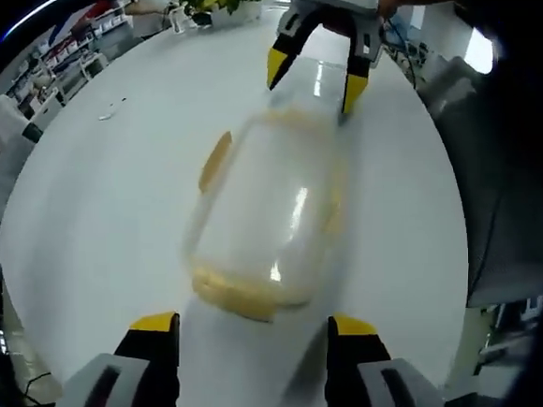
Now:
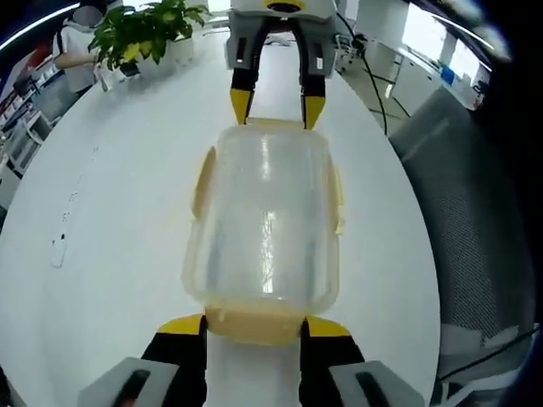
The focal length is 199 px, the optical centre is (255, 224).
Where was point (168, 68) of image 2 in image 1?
[237, 22]
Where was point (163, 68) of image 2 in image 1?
[233, 19]
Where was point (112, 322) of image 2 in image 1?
[148, 138]
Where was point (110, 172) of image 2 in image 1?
[182, 65]
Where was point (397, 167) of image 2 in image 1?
[420, 104]
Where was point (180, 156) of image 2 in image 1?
[245, 58]
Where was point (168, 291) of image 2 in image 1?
[215, 112]
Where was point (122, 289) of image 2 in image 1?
[171, 115]
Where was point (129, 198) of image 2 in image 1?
[197, 74]
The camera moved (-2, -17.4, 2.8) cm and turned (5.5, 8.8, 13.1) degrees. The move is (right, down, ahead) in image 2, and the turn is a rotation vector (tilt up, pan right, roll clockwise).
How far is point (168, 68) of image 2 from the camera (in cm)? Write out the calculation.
Match in image 1: (237, 22)
Lens distortion: too large to triangulate
Depth by eye ≈ 43.4 cm
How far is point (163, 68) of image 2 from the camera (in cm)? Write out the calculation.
Match in image 1: (233, 19)
Lens distortion: too large to triangulate
Depth by eye ≈ 42.6 cm
